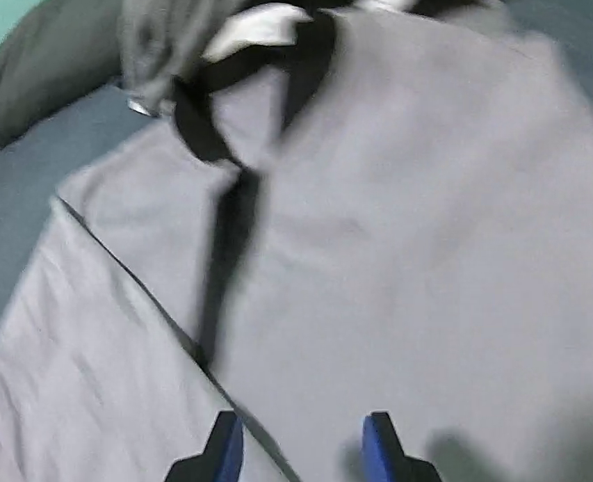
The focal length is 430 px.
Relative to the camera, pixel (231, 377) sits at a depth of 0.208 metres.
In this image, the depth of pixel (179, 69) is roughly 0.404 metres.
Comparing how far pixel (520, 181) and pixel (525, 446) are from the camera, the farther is pixel (520, 181).
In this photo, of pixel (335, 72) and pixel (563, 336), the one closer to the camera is pixel (563, 336).
